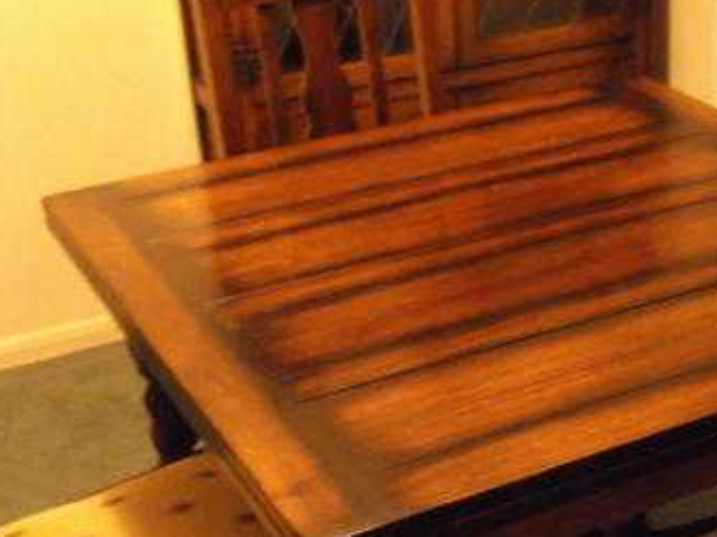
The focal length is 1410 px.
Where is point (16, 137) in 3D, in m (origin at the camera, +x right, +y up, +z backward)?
(-0.71, 0.27, -3.15)

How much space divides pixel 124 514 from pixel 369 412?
489 mm

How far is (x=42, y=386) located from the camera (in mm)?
3179

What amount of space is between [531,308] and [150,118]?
182 cm

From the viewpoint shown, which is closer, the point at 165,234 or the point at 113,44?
the point at 165,234

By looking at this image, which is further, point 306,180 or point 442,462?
point 306,180

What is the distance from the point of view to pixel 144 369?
5.86ft

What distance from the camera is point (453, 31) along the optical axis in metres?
3.04

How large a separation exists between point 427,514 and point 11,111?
6.99ft

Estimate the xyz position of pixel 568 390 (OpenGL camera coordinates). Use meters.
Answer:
(0.21, -0.12, -1.39)

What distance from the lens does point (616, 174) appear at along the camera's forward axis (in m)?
1.95

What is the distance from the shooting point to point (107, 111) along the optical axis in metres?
3.21

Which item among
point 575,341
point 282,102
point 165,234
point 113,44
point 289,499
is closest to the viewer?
point 289,499

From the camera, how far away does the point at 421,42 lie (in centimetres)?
234

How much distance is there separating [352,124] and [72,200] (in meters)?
0.47

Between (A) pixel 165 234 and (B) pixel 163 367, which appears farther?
(A) pixel 165 234

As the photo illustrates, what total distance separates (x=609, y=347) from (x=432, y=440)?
0.84 feet

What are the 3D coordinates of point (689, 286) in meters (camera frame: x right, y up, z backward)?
(0.38, -0.02, -1.60)

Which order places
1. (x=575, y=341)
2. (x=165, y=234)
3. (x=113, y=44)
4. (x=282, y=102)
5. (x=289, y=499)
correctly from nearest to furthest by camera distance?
(x=289, y=499) → (x=575, y=341) → (x=165, y=234) → (x=282, y=102) → (x=113, y=44)

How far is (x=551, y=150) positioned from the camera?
2066 millimetres

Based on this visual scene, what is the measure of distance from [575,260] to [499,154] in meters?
0.40

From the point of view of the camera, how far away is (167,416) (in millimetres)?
2049

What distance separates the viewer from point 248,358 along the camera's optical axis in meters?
1.53
